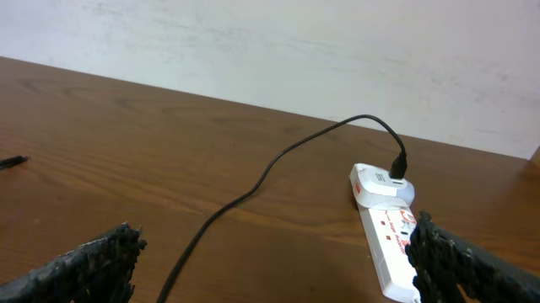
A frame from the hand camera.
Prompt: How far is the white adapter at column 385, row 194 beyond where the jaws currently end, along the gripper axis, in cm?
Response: 20.6 centimeters

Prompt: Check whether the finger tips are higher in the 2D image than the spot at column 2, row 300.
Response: Yes

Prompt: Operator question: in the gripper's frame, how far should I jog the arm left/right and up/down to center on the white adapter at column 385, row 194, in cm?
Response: Right: 14.0 centimeters; down: 11.4 centimeters

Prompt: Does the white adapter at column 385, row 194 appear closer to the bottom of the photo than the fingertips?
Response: No

